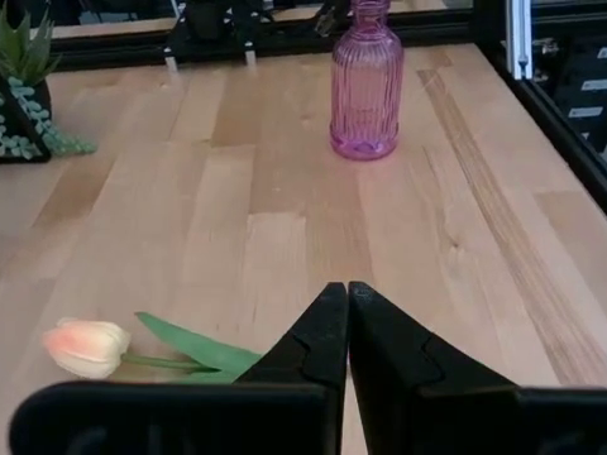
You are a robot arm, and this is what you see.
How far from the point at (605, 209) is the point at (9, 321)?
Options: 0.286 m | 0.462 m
0.462 m

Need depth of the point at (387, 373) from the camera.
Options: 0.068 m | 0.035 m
0.068 m

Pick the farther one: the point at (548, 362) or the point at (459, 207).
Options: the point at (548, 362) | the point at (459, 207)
the point at (459, 207)

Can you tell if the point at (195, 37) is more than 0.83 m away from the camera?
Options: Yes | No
No

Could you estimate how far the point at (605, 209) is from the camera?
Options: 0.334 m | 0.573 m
0.334 m

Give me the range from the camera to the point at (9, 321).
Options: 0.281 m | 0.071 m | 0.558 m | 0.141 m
0.281 m

